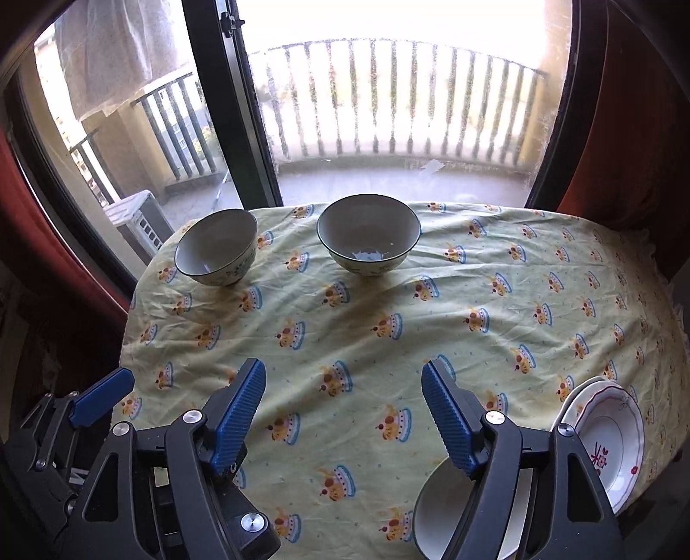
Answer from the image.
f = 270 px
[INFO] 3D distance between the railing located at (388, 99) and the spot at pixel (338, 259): 42 cm.
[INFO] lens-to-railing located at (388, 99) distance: 45 cm.
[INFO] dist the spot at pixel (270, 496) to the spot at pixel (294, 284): 27 cm.
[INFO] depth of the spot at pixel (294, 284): 35 cm.
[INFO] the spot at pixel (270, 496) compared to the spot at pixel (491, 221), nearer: The spot at pixel (270, 496).
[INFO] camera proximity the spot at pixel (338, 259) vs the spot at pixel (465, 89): The spot at pixel (338, 259).
